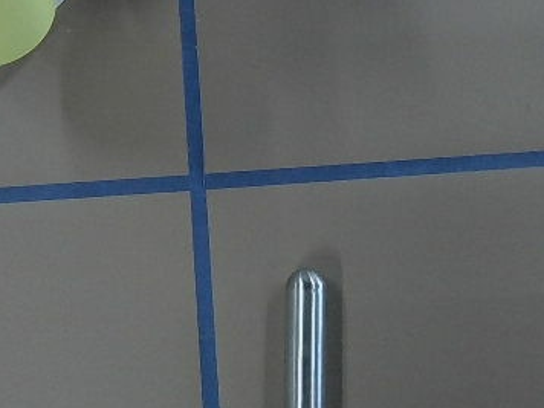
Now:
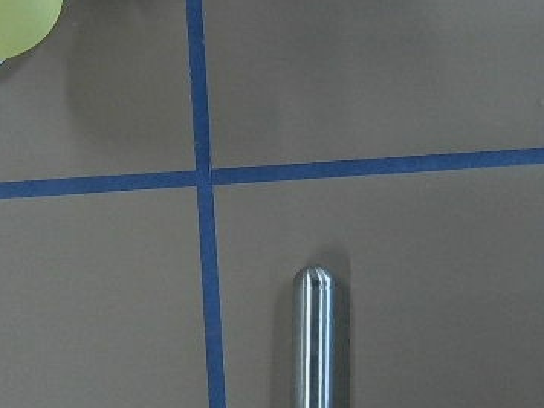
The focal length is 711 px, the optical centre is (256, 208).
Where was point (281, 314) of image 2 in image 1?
[274, 317]
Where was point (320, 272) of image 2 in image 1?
[312, 276]
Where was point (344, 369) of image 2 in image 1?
[336, 371]
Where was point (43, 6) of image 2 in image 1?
[36, 14]
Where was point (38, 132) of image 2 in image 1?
[33, 137]
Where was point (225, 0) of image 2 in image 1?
[218, 7]
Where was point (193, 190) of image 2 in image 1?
[186, 194]
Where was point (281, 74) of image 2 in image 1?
[274, 79]
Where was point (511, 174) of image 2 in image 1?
[501, 178]
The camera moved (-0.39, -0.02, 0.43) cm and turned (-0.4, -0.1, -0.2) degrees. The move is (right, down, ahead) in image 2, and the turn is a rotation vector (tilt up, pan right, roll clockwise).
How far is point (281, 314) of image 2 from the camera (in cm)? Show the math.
In image 1: (274, 317)
Lens distortion: small
Corrected for the turn = (274, 317) rotated by (0.4, 0.1, 0.2) degrees = (275, 312)
Disparity in x = 275 - 281 = -6 px, too small to triangulate
Depth by eye ~ 42.3 cm
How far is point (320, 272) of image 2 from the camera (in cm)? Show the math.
In image 1: (312, 276)
Lens distortion: small
Corrected for the turn = (312, 276) rotated by (0.4, 0.1, 0.2) degrees = (313, 271)
Disparity in x = 313 - 320 = -7 px, too small to triangulate
Depth by eye ~ 40.8 cm
